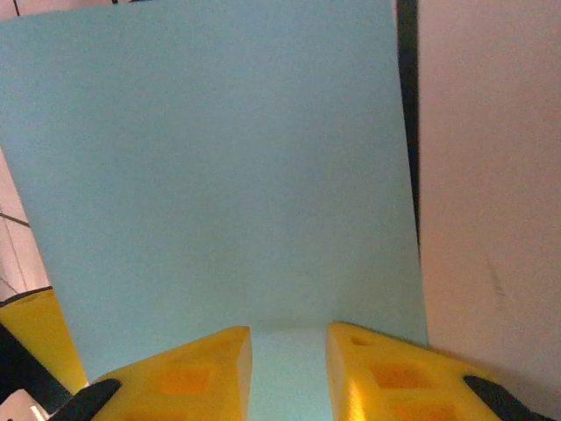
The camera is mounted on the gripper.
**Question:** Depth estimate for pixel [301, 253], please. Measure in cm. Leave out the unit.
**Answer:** 9.3

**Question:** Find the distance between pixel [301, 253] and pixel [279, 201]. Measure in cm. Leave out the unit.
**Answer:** 1.5

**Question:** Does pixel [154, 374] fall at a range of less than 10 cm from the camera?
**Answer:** Yep.

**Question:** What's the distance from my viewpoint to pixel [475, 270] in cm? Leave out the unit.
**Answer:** 6.5

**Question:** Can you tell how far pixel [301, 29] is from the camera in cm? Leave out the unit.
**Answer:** 7.5

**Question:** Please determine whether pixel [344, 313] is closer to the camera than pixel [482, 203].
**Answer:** Nope.

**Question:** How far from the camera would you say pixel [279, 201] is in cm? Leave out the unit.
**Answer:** 9.3

